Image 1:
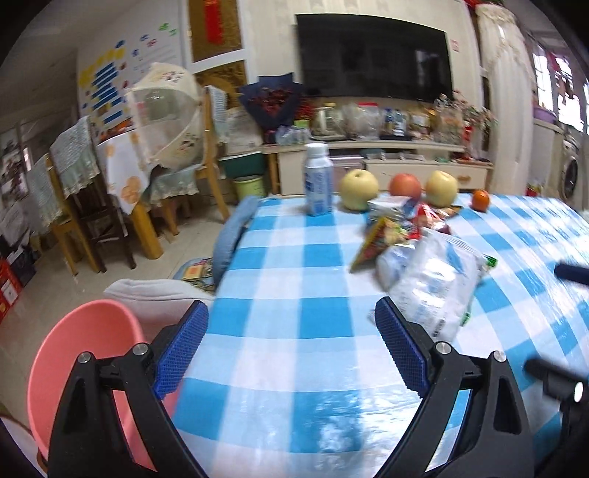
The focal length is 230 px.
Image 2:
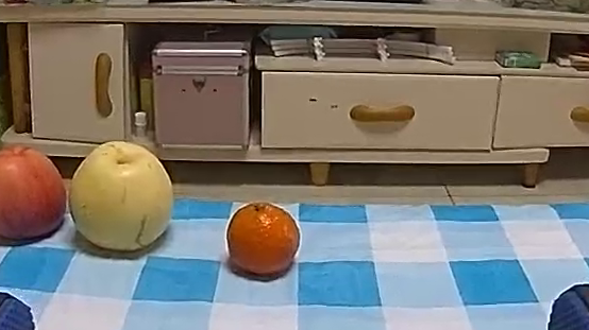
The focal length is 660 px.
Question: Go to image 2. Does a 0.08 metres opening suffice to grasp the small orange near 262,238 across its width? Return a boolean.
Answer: true

